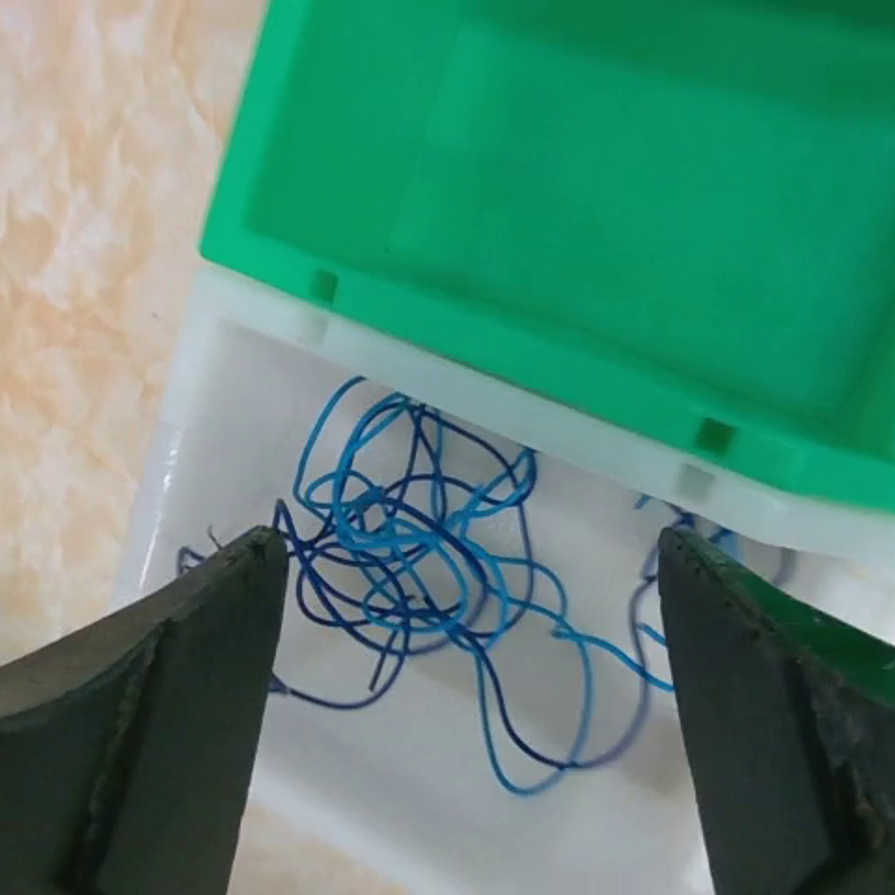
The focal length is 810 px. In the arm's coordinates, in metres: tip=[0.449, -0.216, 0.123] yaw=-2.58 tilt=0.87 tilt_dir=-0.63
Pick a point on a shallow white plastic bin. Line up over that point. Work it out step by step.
Shallow white plastic bin: at (377, 774)
Where the gripper would land: (597, 491)
Error right in the picture ≈ -0.043 m
Error up in the picture ≈ -0.070 m
Picture right, in the arm's axes = (cos(yaw), sin(yaw)) = (cos(-2.58), sin(-2.58)) = (-0.846, -0.533)
Picture up, in the arm's axes = (-sin(yaw), cos(yaw)) = (0.533, -0.846)
Move = error right × picture right + error up × picture up = -0.043 × (-0.846, -0.533) + (-0.070) × (0.533, -0.846) = (-0.001, 0.082) m
Target = tip + move = (0.449, -0.216) + (-0.001, 0.082) = (0.448, -0.134) m
Distance to move = √((-0.001)² + 0.082²) = 0.082 m
Lined up before moving (within 0.02 m)? 0.082 ≥ 0.02, so no
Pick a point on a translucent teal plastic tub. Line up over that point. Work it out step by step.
Translucent teal plastic tub: at (716, 213)
Where the gripper would land: (597, 491)
Error right in the picture ≈ 0.030 m
Error up in the picture ≈ 0.078 m
Picture right, in the arm's axes = (cos(yaw), sin(yaw)) = (cos(-2.58), sin(-2.58)) = (-0.846, -0.533)
Picture up, in the arm's axes = (-sin(yaw), cos(yaw)) = (0.533, -0.846)
Move = error right × picture right + error up × picture up = 0.030 × (-0.846, -0.533) + 0.078 × (0.533, -0.846) = (0.016, -0.082) m
Target = tip + move = (0.449, -0.216) + (0.016, -0.082) = (0.465, -0.298) m
Distance to move = √(0.016² + (-0.082)²) = 0.084 m
Lined up before moving (within 0.02 m)? 0.084 ≥ 0.02, so no
